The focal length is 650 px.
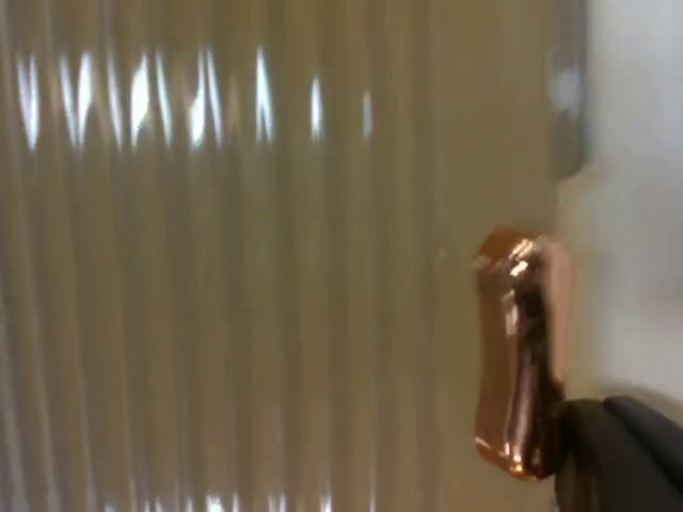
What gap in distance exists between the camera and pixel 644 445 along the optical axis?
9.8 cm

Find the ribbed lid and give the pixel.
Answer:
(267, 277)

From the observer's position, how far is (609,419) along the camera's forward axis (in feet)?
0.353

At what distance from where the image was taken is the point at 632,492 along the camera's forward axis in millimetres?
85

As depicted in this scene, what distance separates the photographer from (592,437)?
10.2 cm

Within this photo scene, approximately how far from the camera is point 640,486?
86mm

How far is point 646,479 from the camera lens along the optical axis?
0.291ft
